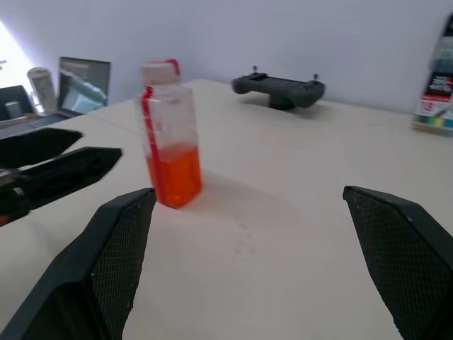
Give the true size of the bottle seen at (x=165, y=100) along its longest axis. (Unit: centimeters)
Around 16.2cm
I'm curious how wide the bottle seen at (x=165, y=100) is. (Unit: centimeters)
Around 6.0cm
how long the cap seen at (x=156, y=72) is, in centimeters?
Around 3.9cm
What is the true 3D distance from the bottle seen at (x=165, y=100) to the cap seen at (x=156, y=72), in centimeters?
Around 3.0cm
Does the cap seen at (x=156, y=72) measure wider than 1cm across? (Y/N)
Y
